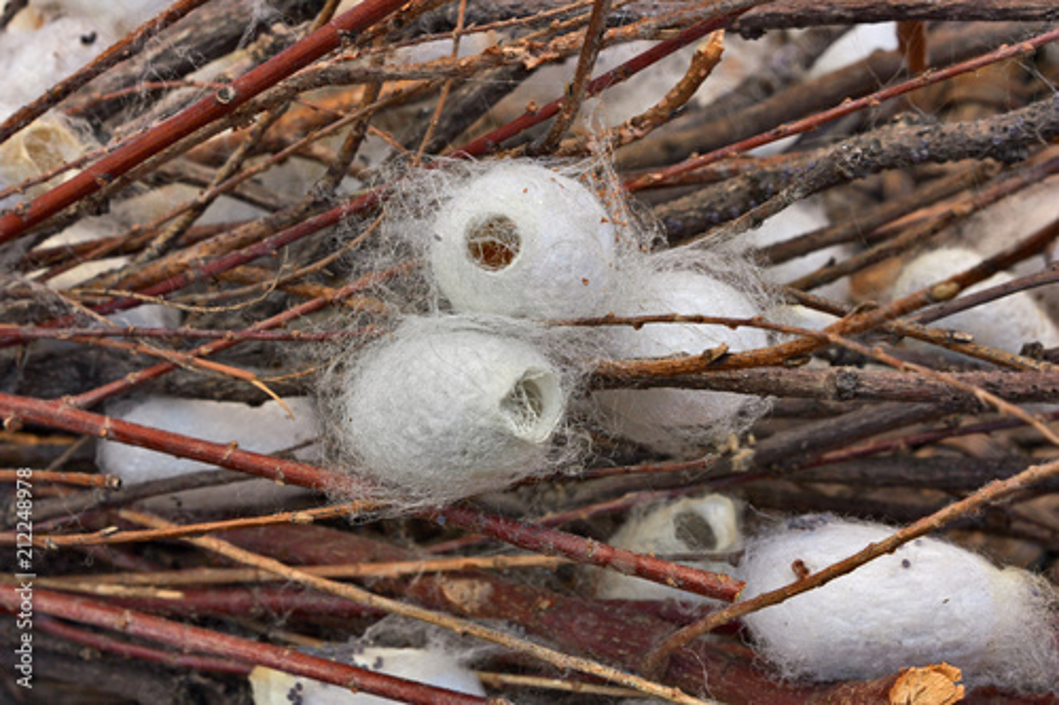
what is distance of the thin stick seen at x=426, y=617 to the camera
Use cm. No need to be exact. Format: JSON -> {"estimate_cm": 20}
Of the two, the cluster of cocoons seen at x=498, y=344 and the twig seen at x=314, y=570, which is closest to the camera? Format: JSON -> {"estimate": "cluster of cocoons"}
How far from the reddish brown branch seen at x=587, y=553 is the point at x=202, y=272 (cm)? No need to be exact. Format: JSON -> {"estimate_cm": 8}
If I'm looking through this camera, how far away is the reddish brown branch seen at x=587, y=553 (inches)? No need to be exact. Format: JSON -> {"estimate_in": 8}
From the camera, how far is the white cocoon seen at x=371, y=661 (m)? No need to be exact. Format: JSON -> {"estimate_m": 0.22}
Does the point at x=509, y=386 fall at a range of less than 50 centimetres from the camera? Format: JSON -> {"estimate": true}
